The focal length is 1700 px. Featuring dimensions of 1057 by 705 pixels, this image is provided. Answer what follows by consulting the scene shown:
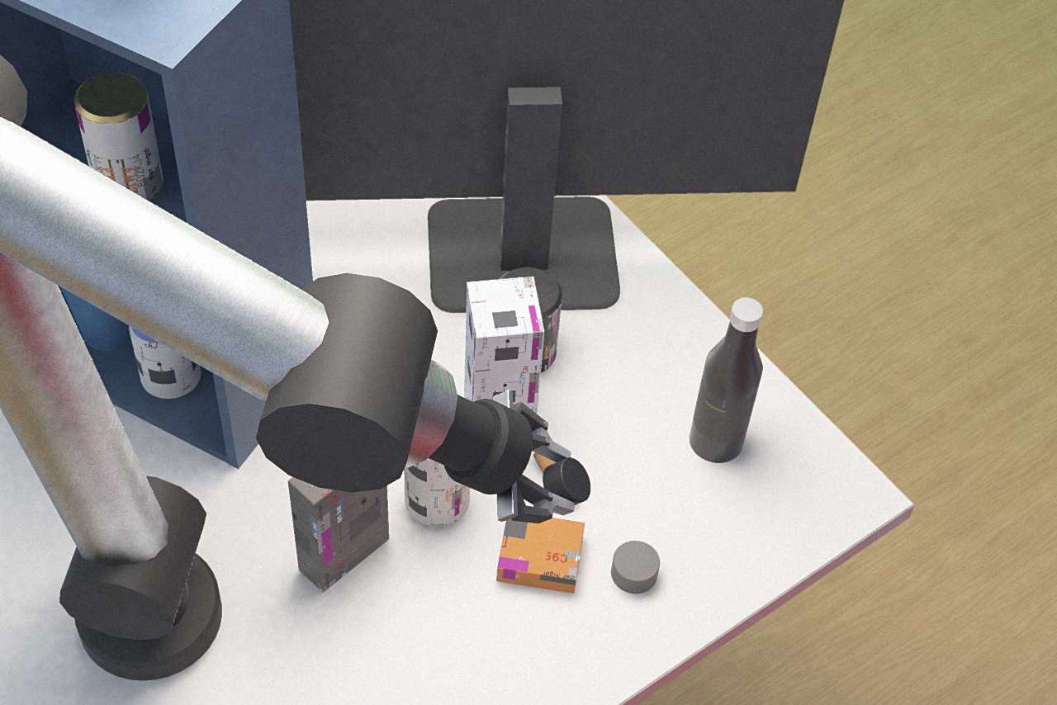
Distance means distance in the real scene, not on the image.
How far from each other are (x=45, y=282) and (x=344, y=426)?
0.28 meters

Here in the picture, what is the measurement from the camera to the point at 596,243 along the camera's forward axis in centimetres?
201.5

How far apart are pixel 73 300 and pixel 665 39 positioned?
67.8 cm

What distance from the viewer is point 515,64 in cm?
175.8

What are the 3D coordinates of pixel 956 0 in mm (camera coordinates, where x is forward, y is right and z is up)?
(3705, 932, 766)

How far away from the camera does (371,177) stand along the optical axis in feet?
6.17

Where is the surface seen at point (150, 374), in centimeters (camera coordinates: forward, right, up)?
(181.0, -40.2, -2.3)

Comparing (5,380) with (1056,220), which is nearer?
(5,380)

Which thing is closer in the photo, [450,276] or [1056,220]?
[450,276]

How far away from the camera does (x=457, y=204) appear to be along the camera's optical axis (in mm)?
2041

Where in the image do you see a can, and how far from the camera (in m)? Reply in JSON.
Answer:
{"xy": [120, 131], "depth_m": 1.550}

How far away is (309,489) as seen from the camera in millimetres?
1603

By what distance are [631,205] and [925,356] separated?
2.066 feet

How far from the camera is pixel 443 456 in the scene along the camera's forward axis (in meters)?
1.28

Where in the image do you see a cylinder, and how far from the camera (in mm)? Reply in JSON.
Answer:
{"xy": [635, 567], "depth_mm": 1734}

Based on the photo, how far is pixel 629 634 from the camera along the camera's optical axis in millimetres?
1717

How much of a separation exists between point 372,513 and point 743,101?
59.1cm

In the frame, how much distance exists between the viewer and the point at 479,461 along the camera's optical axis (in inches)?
50.97

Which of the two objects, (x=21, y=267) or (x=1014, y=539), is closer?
(x=21, y=267)
